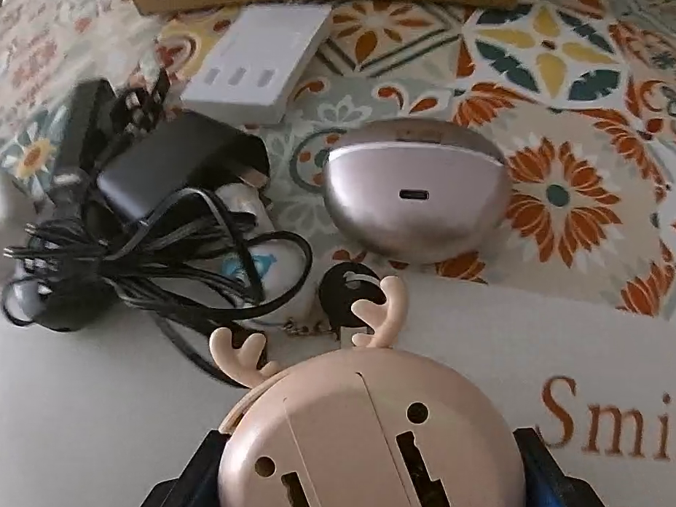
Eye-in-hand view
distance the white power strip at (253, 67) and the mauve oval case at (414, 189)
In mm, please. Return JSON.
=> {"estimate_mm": 105}
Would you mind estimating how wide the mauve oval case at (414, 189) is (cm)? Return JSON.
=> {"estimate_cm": 5.9}
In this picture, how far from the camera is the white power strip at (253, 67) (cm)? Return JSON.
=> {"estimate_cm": 17.0}
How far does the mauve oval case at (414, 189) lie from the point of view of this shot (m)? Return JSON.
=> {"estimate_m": 0.130}
